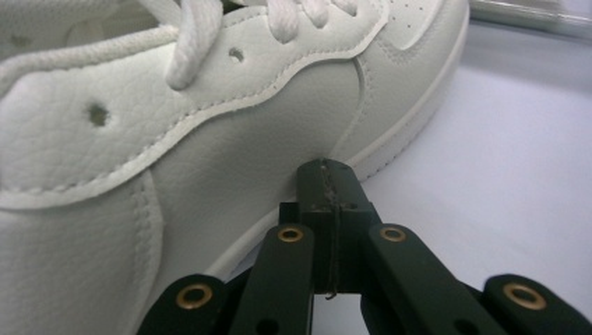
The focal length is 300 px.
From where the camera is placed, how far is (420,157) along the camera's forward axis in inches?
5.79

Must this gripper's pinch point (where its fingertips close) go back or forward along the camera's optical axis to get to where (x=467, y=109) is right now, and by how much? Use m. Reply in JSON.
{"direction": "forward", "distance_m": 0.045}

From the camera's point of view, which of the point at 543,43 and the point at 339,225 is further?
the point at 543,43

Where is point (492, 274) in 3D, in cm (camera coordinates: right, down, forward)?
(7.8, 4.3, 11.9)

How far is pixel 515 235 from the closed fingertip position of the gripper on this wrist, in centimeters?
8.7

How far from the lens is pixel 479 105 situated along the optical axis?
158 mm

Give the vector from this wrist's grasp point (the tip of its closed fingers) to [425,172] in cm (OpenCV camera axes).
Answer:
(5.2, -0.4, 3.1)

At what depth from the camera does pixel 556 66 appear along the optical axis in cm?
16.4

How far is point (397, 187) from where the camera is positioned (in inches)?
5.56

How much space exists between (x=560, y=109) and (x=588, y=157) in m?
0.028

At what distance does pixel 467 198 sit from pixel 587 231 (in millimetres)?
45

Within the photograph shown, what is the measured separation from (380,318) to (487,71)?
16.0 cm

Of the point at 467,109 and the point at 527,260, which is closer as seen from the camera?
the point at 527,260

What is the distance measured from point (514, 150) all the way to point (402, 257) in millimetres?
119

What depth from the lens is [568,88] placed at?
6.17 inches

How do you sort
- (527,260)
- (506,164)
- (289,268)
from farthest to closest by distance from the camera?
(506,164) > (527,260) > (289,268)

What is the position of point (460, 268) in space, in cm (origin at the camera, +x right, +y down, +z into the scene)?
(6.6, 4.1, 12.2)

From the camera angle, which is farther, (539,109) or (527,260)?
(539,109)

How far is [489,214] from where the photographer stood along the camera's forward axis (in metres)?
0.131

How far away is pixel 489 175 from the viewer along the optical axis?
139 millimetres

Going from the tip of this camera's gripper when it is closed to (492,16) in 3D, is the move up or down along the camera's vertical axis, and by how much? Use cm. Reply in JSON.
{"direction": "up", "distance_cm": 9.8}

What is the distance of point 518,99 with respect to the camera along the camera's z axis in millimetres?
157

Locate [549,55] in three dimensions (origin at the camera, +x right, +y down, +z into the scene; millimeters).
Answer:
(142, -63, 169)

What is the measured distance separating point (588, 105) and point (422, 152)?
0.088 metres

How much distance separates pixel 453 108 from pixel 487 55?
46 mm

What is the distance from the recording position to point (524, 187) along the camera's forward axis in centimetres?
13.4

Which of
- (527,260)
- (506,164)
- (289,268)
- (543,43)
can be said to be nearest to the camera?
(289,268)
